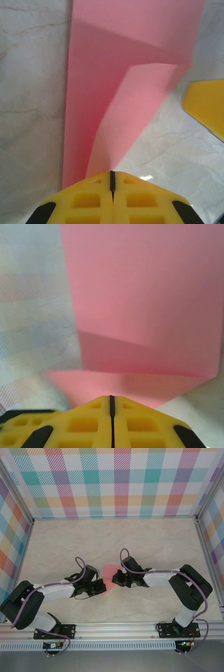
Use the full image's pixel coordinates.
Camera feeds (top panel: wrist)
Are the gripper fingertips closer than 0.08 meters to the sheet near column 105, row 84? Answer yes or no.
yes
